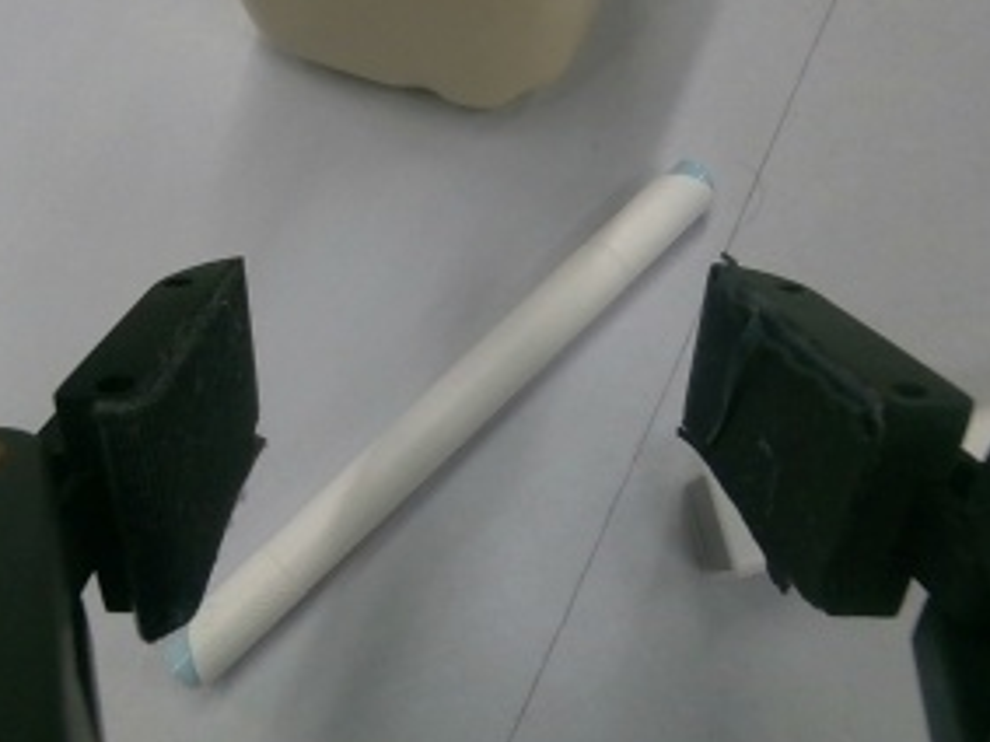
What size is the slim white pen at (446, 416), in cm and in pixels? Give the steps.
Real span: about 14.6 cm
Opposite edges: (176, 673), (704, 172)
Span in pixels = sqrt((704 - 176)^2 + (673 - 172)^2) = 728 px
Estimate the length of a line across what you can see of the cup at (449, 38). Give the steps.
Real span: about 7.2 cm
Opposite edges: (267, 38), (582, 38)
Span in pixels = 582 - 267 = 315 px
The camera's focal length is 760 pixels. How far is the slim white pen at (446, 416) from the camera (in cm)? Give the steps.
Distance = focal length * real span / span in pixels = 760 * 14.6 / 728 = 15.2 cm
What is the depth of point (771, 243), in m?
0.164
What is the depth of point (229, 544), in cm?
15.7
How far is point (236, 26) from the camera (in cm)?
19.3
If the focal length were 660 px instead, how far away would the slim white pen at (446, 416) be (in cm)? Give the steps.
Distance = focal length * real span / span in pixels = 660 * 14.6 / 728 = 13.2 cm
